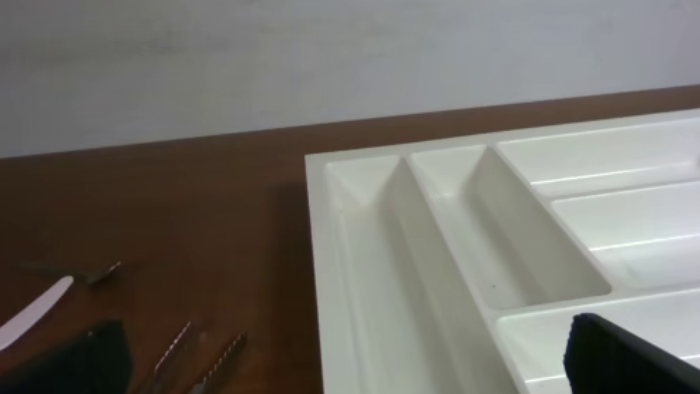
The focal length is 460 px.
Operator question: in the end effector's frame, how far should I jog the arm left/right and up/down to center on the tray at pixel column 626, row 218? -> right 21.8 cm, down 11.7 cm
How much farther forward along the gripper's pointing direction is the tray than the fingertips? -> approx. 24.3 cm
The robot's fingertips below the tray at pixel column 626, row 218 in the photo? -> yes
